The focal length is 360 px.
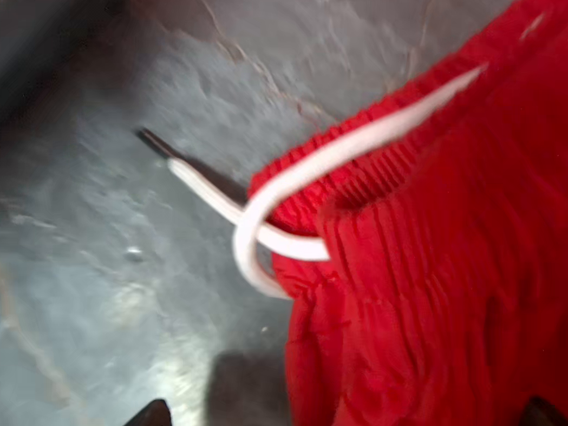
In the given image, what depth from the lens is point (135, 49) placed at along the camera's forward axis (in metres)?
0.133

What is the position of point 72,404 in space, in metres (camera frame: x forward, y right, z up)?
(0.121, -0.062, -0.054)

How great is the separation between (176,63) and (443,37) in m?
0.092

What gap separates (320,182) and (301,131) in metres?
0.032

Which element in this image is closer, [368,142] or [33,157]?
[368,142]

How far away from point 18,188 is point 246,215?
8.2 centimetres

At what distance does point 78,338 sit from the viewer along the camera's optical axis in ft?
0.404

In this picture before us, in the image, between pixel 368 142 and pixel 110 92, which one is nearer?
pixel 368 142

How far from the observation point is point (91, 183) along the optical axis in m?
0.129

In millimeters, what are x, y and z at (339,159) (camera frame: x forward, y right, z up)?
(94, 15, 13)

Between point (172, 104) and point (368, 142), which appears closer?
point (368, 142)

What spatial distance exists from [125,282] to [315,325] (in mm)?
64

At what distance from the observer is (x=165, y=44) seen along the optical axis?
0.434 feet

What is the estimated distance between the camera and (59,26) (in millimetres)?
108

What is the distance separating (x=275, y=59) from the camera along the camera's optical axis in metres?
0.126

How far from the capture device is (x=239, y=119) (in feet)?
0.411

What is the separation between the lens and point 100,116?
132 millimetres

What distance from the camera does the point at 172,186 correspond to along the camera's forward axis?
0.411 ft

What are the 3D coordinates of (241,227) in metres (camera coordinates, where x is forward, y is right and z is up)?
(0.099, -0.010, -0.004)

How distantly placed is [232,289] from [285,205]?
0.117 feet

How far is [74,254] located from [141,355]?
3.7 centimetres
